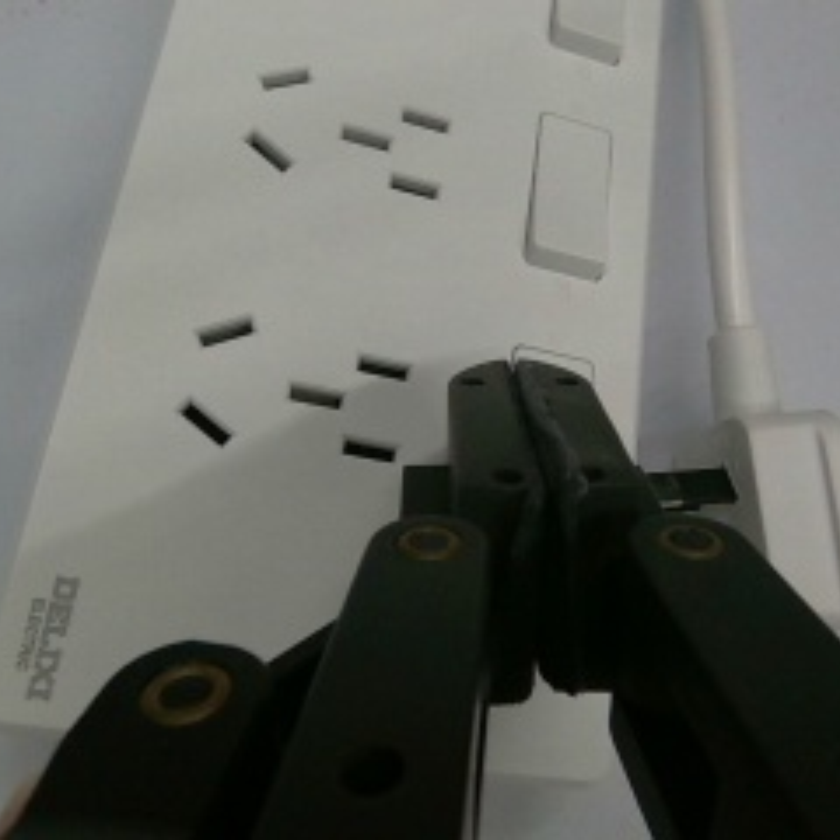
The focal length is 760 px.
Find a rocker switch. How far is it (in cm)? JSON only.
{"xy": [572, 194], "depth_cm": 12.8}
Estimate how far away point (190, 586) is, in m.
0.100
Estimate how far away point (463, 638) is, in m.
0.061
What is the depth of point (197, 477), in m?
0.103
